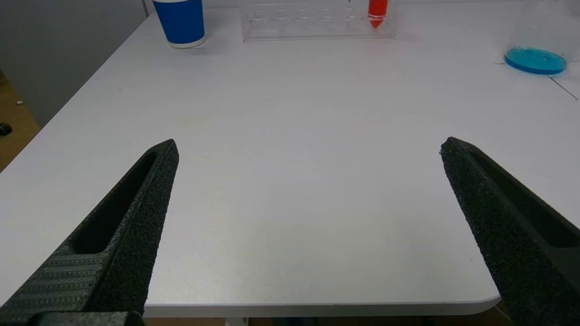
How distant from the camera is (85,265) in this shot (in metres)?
0.07

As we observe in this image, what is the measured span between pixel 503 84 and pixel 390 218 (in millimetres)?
275

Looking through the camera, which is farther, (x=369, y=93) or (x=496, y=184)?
(x=369, y=93)

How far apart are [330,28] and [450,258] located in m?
0.42

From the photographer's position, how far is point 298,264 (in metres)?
0.24

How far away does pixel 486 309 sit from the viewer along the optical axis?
22.3 centimetres

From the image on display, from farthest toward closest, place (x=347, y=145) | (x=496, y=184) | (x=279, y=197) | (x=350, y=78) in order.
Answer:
(x=350, y=78) → (x=347, y=145) → (x=279, y=197) → (x=496, y=184)

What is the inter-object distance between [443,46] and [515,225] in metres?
0.49

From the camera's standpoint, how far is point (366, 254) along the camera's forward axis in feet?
0.80

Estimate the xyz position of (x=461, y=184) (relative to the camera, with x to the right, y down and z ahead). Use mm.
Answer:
(55, 7, 108)

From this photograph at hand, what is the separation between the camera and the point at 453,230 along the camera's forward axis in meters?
0.26

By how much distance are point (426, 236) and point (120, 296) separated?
8.99 inches

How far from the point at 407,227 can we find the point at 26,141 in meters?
2.18

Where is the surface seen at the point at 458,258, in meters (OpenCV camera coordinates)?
(0.120, 0.068, 0.239)

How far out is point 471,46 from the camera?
0.50 m

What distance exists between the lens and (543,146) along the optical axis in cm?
32.4

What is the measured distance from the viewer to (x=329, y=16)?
0.55m

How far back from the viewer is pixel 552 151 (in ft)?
1.04

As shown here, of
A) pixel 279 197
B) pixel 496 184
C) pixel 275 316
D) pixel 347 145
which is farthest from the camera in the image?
pixel 347 145

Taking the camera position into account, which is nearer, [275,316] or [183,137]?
[275,316]

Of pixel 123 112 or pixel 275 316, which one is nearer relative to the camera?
pixel 275 316

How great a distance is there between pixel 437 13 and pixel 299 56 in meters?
0.30

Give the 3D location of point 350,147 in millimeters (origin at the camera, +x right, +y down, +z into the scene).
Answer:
(60, -15, 332)
